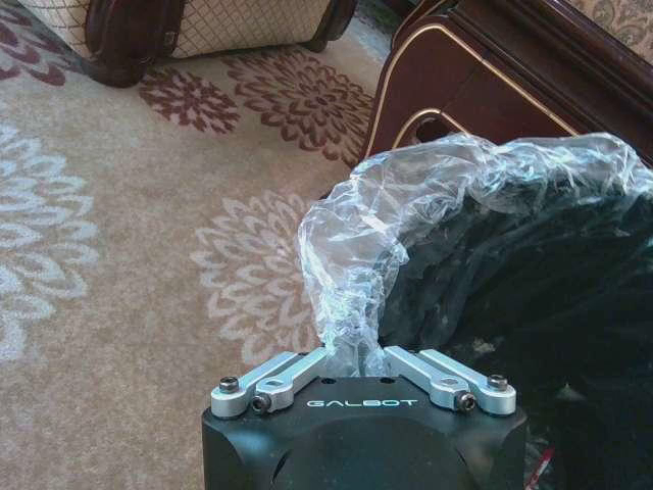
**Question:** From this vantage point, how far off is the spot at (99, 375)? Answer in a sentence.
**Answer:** The camera is separated from the spot at (99, 375) by 453 millimetres.

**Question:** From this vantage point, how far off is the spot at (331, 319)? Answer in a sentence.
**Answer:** The camera is separated from the spot at (331, 319) by 164 millimetres.

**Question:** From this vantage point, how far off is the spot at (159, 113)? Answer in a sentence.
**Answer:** The camera is separated from the spot at (159, 113) by 786 millimetres.

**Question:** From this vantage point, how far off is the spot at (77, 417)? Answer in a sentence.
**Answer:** The camera is separated from the spot at (77, 417) by 420 millimetres.

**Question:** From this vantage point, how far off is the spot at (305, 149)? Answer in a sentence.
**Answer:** The camera is separated from the spot at (305, 149) by 959 millimetres.

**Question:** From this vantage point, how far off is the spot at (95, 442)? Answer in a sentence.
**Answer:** The camera is separated from the spot at (95, 442) by 415 millimetres.

